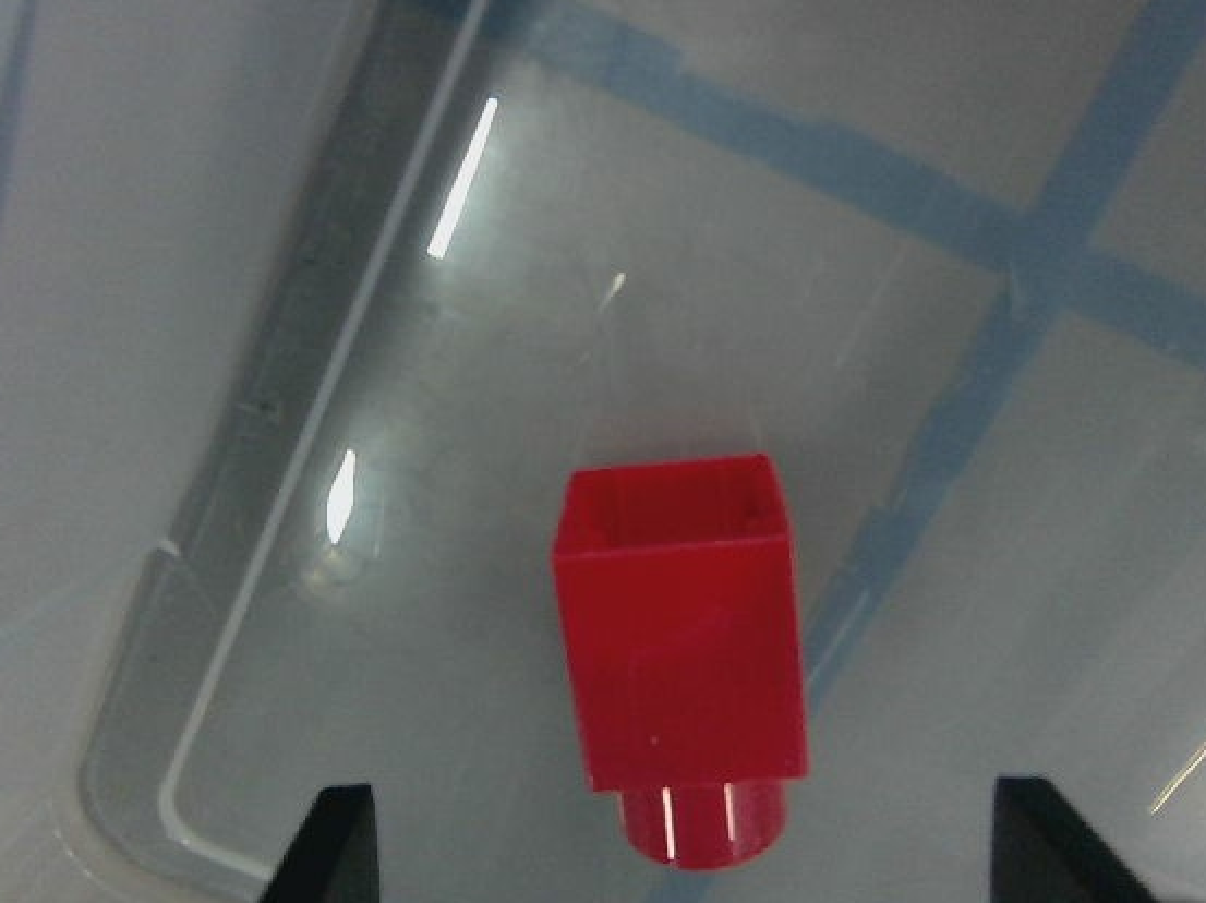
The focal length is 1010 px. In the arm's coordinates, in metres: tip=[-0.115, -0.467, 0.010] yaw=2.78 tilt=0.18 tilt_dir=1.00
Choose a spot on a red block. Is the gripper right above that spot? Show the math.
Red block: pixel (681, 644)
Where the gripper would land: (677, 802)
Gap right in the picture ≈ 0.000 m
Gap up in the picture ≈ 0.037 m
Picture right, in the arm's axes = (cos(yaw), sin(yaw)) = (cos(2.78), sin(2.78)) = (-0.935, 0.354)
Picture up, in the arm's axes = (-sin(yaw), cos(yaw)) = (-0.354, -0.935)
Move = gap right × picture right + gap up × picture up = 0.000 × (-0.935, 0.354) + 0.037 × (-0.354, -0.935) = (-0.013, -0.035) m
Goal = tip + move = (-0.115, -0.467) + (-0.013, -0.035) = (-0.128, -0.502) m
Distance to move = √((-0.013)² + (-0.035)²) = 0.037 m
Lined up (within 0.02 m)? 0.037 ≥ 0.02, so no
